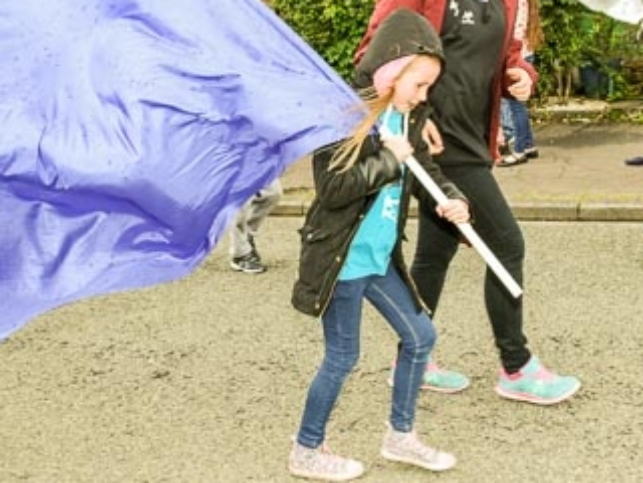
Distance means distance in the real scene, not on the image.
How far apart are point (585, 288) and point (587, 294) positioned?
0.42ft

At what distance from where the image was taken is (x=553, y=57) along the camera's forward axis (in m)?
11.9

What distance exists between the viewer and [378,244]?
12.5ft

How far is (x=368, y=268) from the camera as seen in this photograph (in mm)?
3812

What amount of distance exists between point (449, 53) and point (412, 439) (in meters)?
1.41

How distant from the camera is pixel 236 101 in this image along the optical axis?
330 cm

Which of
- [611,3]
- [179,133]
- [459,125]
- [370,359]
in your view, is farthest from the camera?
[611,3]

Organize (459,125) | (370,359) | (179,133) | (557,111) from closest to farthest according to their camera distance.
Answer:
(179,133), (459,125), (370,359), (557,111)

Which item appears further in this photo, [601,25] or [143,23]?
[601,25]

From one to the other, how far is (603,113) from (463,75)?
765 cm

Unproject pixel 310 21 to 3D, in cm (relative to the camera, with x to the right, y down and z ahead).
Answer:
(-12, -243, 1271)

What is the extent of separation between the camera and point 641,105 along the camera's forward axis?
1160cm

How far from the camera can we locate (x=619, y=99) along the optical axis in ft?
39.7

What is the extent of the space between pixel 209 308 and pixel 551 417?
7.68 feet

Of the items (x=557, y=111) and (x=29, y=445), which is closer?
(x=29, y=445)

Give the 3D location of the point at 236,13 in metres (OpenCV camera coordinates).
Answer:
(-0.25, -0.66, 3.34)

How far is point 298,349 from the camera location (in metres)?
5.49

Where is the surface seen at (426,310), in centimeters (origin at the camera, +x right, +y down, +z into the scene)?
(38, 25, 422)

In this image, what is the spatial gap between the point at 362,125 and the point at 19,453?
6.54ft

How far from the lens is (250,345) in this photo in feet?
18.4

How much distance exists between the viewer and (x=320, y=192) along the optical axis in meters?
3.65

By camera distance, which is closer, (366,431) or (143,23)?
(143,23)

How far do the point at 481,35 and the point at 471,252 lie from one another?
9.61 feet
